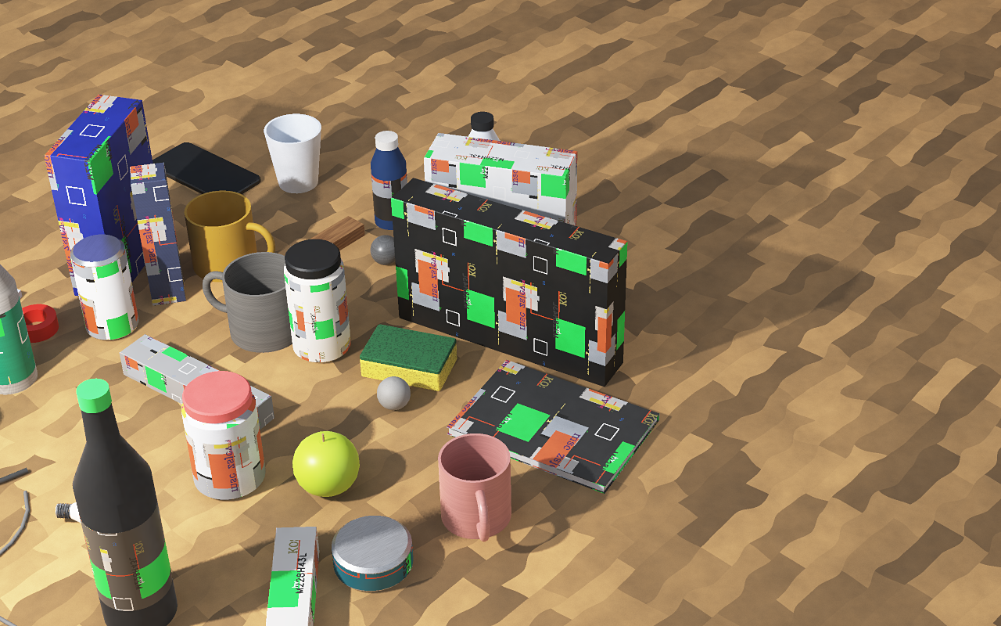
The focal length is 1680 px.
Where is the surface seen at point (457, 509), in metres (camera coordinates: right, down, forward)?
(-0.046, 0.210, 1.793)

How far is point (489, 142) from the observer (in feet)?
6.73

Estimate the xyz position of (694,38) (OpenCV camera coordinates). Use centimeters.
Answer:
(31.2, -44.0, 268.7)

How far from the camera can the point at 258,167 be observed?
2409 mm

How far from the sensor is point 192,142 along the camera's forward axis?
246.6 centimetres

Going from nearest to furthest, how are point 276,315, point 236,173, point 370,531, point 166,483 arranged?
1. point 370,531
2. point 166,483
3. point 276,315
4. point 236,173

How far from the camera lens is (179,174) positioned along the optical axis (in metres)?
2.38

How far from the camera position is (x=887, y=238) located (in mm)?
2243

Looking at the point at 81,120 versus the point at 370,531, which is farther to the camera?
the point at 81,120

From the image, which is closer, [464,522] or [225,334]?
[464,522]

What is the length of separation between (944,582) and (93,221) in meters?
1.10

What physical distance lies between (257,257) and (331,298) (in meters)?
0.15

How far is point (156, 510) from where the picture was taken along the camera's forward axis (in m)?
1.65

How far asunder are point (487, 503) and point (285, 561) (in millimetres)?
222

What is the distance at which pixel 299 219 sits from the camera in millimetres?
2302

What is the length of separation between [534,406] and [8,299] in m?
0.62

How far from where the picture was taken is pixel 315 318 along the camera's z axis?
6.582 feet
